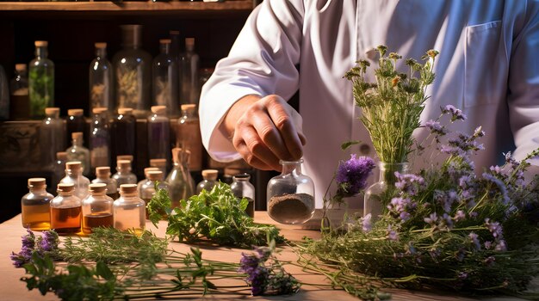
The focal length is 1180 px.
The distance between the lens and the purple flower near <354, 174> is 5.2 feet.
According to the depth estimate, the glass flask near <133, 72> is 8.8 feet from the camera.
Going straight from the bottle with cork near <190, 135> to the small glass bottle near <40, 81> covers 1.2 feet.
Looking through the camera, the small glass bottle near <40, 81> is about 8.8 feet away.
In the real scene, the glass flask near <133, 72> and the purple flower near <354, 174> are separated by 3.9 feet, point to point.
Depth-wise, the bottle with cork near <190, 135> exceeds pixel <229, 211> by 3.2 feet.
